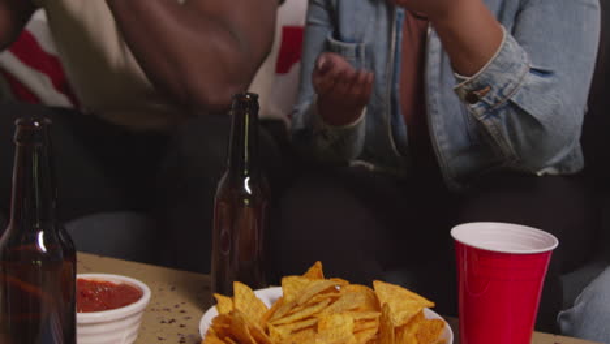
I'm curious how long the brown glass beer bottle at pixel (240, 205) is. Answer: I'd put the brown glass beer bottle at pixel (240, 205) at 21.3 centimeters.
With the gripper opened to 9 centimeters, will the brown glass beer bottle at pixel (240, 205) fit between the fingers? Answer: yes
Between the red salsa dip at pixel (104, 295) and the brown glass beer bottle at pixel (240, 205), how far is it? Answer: ~17.2 centimeters
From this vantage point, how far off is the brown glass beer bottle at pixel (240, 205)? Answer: Depth: 116.4 centimeters.
